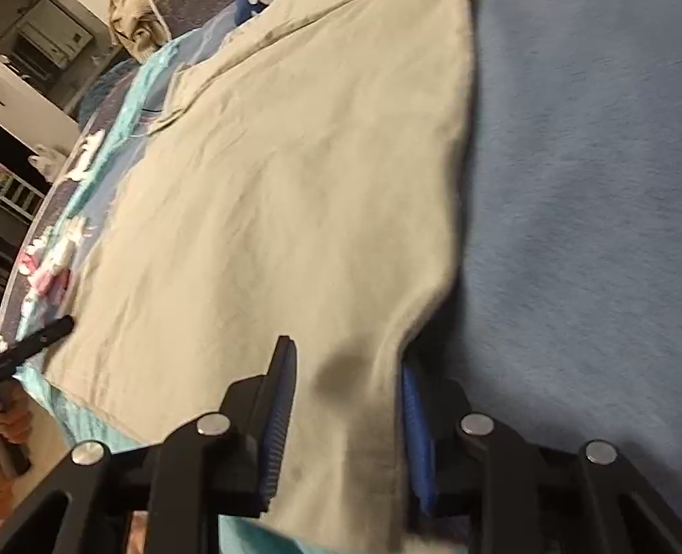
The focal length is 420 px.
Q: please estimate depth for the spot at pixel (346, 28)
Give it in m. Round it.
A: Approx. 0.27m
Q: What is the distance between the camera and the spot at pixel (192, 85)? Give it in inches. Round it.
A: Approx. 20in
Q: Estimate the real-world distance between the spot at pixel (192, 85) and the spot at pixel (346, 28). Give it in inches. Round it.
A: Approx. 12in
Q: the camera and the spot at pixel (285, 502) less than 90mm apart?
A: Nope
